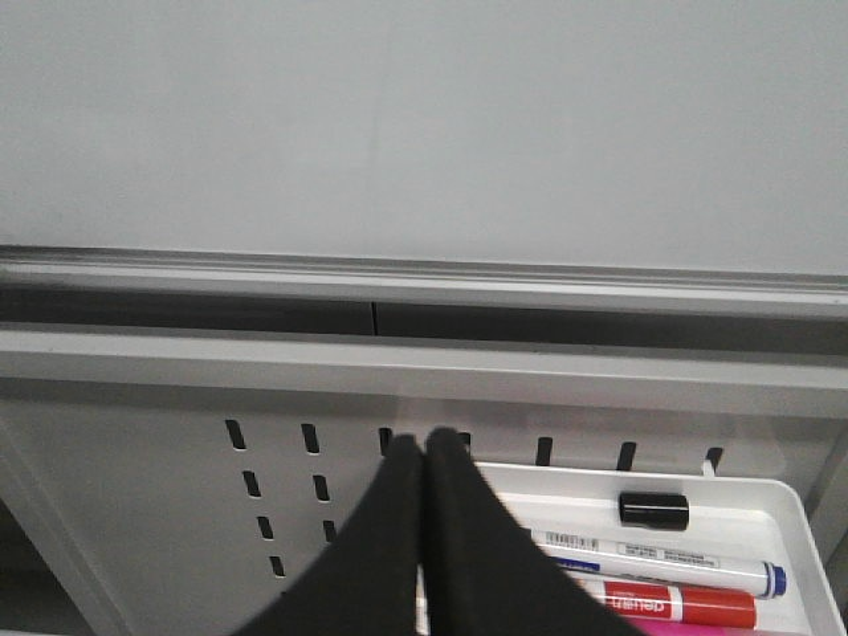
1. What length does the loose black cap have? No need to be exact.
32 mm
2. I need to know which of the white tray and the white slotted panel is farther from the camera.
the white slotted panel
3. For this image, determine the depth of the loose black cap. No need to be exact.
319 mm
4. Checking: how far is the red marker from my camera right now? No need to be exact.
284 mm
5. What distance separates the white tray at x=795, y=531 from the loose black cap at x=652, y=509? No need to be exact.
63 mm
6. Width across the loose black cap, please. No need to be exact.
18 mm
